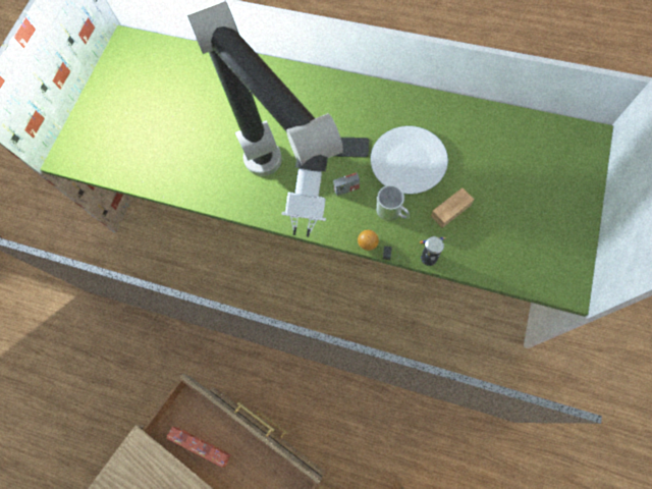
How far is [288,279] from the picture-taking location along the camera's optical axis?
2.265 metres

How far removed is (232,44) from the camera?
48.37 inches

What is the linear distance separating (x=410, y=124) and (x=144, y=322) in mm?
1449

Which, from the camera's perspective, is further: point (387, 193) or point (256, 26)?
point (256, 26)

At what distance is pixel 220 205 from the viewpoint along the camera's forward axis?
67.63 inches

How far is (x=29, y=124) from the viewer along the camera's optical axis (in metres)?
1.711

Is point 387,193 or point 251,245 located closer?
point 387,193

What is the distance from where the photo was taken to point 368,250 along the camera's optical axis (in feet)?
5.247

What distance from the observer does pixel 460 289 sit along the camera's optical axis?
2201 millimetres

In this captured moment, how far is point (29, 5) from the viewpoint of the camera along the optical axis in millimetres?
1601

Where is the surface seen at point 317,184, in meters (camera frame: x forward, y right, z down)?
(1.217, -0.021, -0.147)

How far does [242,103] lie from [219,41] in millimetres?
240

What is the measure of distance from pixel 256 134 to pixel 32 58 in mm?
819

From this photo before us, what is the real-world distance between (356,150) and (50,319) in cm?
162.4

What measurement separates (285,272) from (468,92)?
1087mm

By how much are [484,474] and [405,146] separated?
1310 millimetres

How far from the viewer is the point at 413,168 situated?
171.5 centimetres

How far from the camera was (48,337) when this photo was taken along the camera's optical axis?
224.2 cm

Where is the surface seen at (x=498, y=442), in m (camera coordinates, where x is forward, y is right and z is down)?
(1.984, 0.691, 0.792)

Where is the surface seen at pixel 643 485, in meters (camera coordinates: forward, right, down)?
(1.904, 1.213, 0.921)

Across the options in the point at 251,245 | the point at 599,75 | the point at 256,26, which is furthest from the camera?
the point at 251,245

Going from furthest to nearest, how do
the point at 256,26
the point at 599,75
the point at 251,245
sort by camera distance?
the point at 251,245 → the point at 256,26 → the point at 599,75
